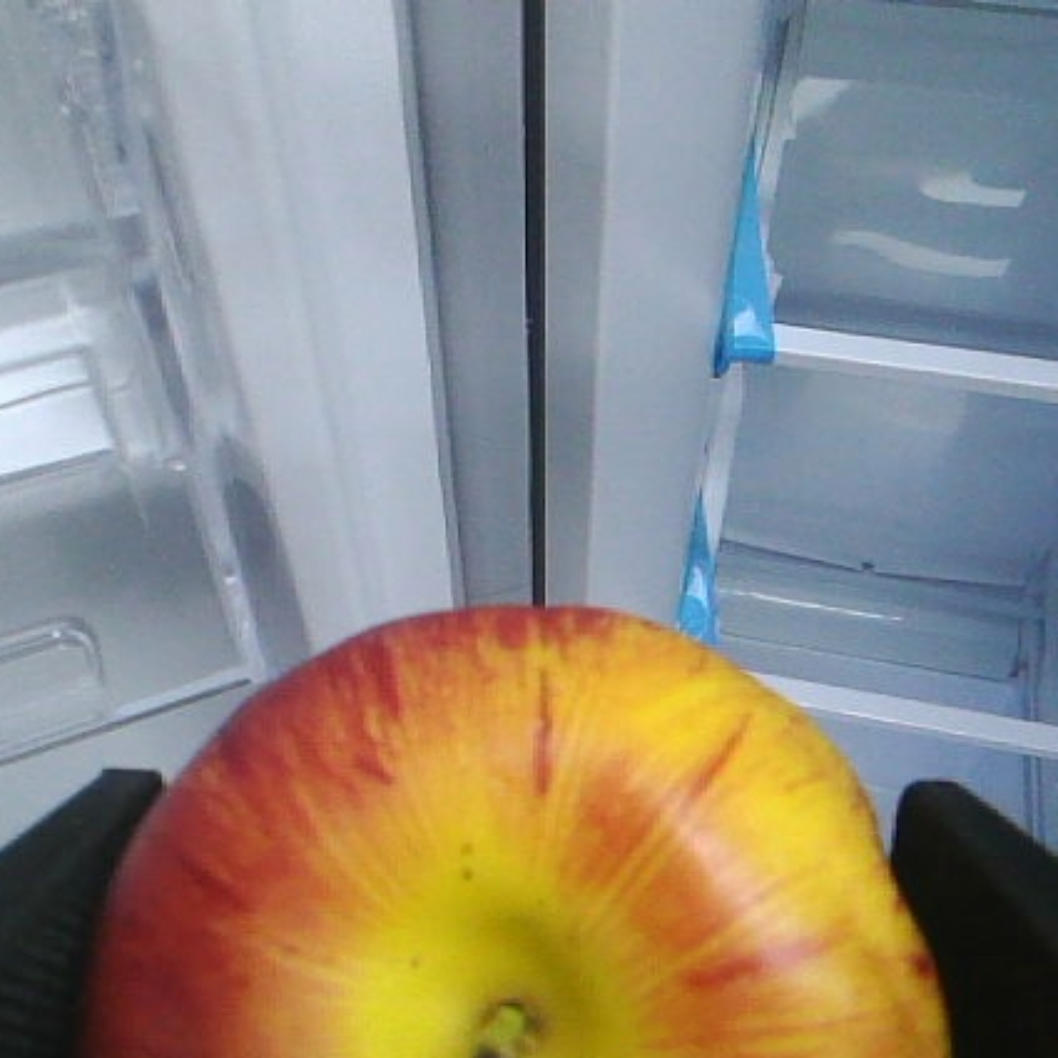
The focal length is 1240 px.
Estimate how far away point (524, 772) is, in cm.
9.2
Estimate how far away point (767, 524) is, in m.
1.084
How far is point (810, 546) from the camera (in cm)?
109.3
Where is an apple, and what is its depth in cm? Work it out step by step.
Position in the image: (516, 909)
Edge pixels: (108, 901), (902, 901)
Size in the image = 902 − 108 = 794 px
Real size ≈ 6.1 cm
Distance = focal length × real size ÷ size in the image = 1240 × 6.1 ÷ 794 = 9.5 cm
